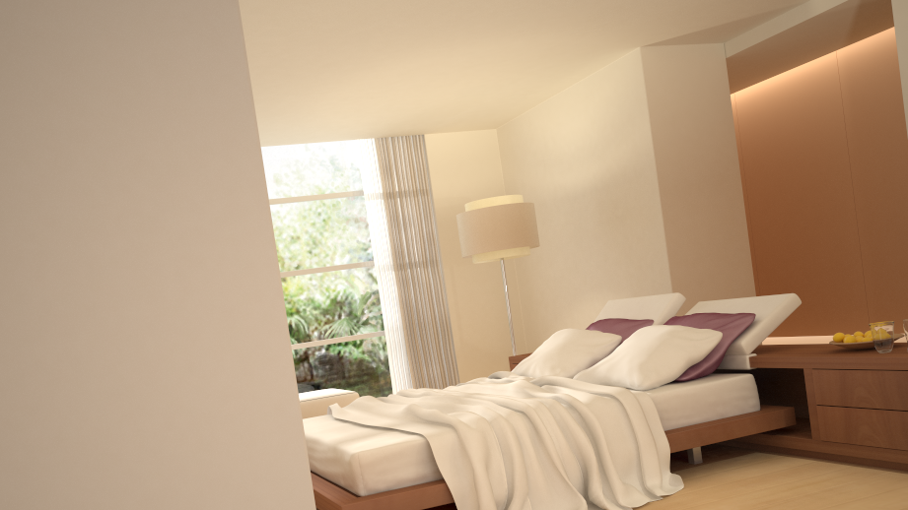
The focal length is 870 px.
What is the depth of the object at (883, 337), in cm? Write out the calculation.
Edges: (882, 321), (882, 353)
Actual size ≈ 15.3 cm
Size in pixels = 353 - 321 = 32 px
Distance = focal length · actual size / size in pixels = 870 · 15.3 / 32 = 416.0 cm
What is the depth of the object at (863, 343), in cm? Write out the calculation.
Edges: (829, 344), (904, 334)
Actual size ≈ 38.5 cm
Size in pixels = √((904 - 829)² + (344 - 334)²) = 76 px
Distance = focal length · actual size / size in pixels = 870 · 38.5 / 76 = 440.7 cm
